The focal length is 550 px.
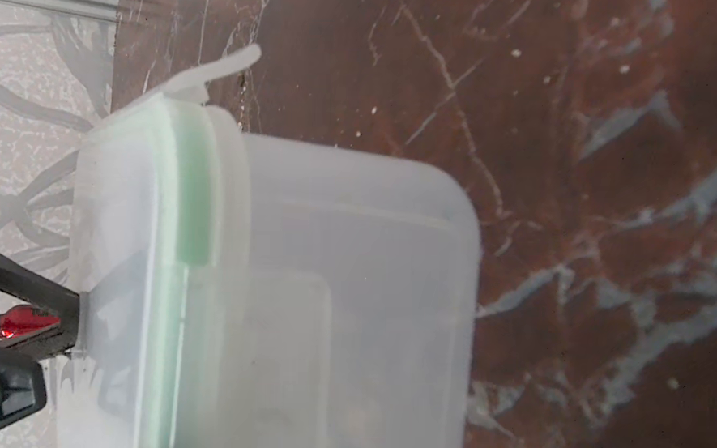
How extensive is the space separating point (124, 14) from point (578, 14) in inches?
25.04

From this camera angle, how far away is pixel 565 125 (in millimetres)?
118

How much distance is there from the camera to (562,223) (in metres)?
0.117

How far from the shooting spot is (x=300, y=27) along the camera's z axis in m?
0.214

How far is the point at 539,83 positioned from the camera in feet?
0.403

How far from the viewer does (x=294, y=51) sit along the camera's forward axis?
0.216m

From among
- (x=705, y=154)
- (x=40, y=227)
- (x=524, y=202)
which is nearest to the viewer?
(x=705, y=154)

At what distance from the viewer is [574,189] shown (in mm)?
116

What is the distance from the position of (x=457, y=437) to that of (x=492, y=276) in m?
0.035

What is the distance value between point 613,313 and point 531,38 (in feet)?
0.173

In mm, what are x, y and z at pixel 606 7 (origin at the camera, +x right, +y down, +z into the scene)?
(42, -37, 112)

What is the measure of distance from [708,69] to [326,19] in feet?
0.409

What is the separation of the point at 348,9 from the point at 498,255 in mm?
97

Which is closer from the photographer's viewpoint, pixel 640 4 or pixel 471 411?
pixel 640 4

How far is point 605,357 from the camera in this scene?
0.358 ft

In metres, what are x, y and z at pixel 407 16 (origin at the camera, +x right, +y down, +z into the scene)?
(0.012, -0.054, 0.159)

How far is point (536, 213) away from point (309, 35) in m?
0.119

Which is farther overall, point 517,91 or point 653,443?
point 517,91

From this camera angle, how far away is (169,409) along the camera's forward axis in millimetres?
76

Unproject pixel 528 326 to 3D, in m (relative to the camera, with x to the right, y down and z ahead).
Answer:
(0.031, 0.019, 0.122)

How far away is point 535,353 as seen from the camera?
4.75 inches

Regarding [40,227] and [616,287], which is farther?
[40,227]

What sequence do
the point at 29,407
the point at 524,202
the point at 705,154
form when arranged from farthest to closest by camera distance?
the point at 29,407
the point at 524,202
the point at 705,154
